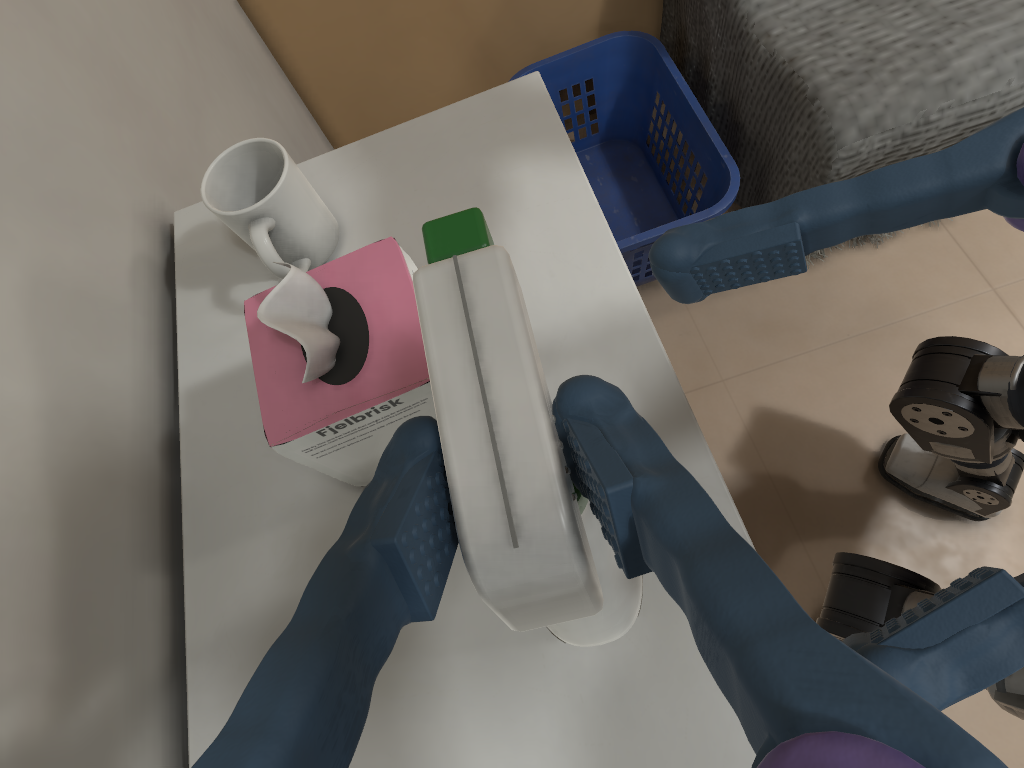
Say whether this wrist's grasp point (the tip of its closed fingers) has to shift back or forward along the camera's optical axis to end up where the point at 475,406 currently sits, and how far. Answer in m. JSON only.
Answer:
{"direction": "back", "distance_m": 0.020}

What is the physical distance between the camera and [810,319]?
4.046 feet

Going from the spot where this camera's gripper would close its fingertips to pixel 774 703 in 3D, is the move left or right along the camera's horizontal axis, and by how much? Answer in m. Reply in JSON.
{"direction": "right", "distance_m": 0.028}

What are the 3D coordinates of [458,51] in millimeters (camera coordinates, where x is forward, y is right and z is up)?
(1306, -127, 791)

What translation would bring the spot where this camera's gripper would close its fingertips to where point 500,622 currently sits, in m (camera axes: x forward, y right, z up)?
(0.243, -0.008, -0.148)

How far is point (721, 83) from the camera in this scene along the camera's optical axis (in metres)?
1.195

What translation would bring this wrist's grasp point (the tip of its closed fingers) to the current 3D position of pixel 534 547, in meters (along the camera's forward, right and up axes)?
(-0.029, 0.004, -0.015)

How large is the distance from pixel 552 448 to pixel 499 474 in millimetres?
12

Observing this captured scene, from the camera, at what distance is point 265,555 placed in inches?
16.92

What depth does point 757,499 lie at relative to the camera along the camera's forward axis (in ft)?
3.670

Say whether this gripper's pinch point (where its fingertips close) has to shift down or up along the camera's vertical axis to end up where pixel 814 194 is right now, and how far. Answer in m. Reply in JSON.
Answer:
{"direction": "up", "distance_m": 0.067}

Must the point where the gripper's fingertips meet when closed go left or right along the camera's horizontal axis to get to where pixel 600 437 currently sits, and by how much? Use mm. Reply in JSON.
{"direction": "right", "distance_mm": 17}

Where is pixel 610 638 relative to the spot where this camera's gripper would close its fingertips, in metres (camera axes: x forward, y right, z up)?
(0.105, 0.043, -0.095)

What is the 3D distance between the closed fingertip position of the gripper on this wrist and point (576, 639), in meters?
0.142

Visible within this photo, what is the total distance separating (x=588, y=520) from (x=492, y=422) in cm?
9.2

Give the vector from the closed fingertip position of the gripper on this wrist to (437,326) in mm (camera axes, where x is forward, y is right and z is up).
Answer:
(-12, -17, 29)

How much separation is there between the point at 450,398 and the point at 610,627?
0.530ft

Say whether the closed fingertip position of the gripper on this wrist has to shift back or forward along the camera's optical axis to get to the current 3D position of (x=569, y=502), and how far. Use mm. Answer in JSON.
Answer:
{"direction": "back", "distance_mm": 27}

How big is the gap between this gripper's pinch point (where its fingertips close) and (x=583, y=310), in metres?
0.333

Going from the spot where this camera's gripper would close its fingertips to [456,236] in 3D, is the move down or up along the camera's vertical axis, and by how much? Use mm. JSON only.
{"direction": "up", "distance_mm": 52}
